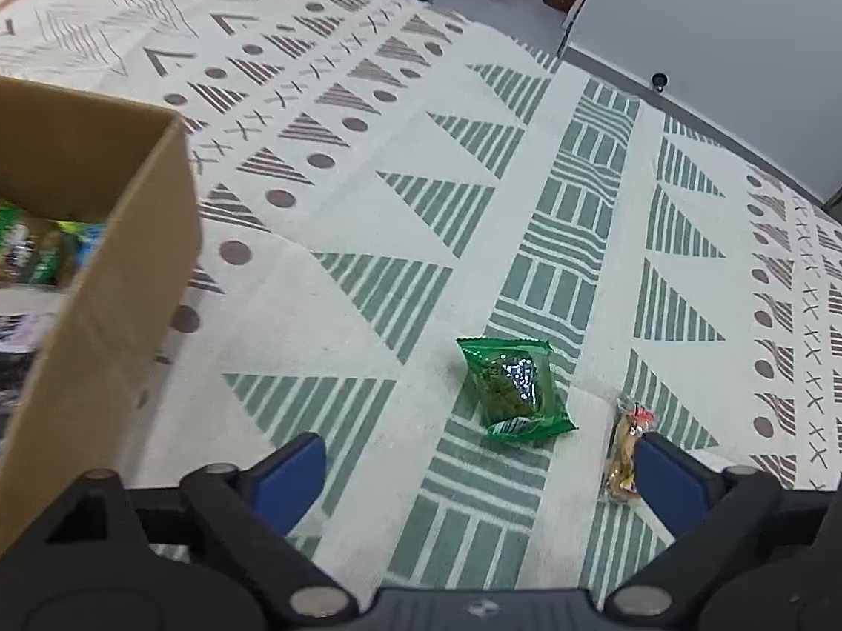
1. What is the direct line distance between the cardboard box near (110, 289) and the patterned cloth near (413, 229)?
19.4 centimeters
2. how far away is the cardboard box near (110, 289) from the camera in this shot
14.6 centimeters
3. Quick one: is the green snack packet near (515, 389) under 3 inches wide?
yep
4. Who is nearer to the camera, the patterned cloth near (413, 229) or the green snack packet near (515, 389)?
the green snack packet
